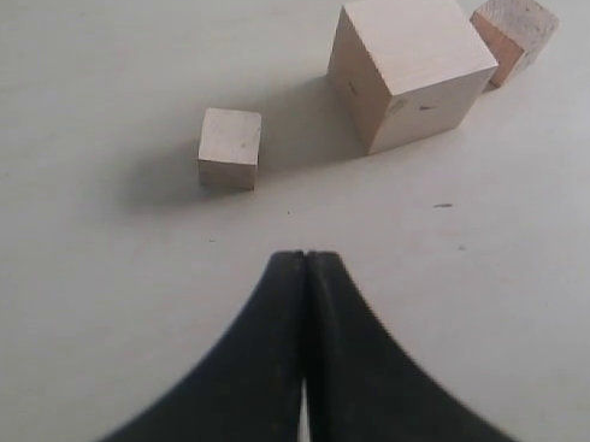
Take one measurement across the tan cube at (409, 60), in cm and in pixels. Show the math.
Real size ≈ 10.4 cm
Edge pixels: (341, 96), (473, 28)
Size in pixels = √((473 − 341)² + (96 − 28)²) = 148 px
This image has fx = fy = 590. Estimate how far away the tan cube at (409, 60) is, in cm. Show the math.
Distance from the camera = focal length × real size / size in pixels = 590 × 10.4 / 148 = 41.5 cm
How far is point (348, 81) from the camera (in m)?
0.428
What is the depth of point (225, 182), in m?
0.404
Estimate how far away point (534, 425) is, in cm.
35.4
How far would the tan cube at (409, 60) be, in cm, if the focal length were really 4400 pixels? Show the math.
Distance from the camera = focal length × real size / size in pixels = 4400 × 10.4 / 148 = 309.2 cm
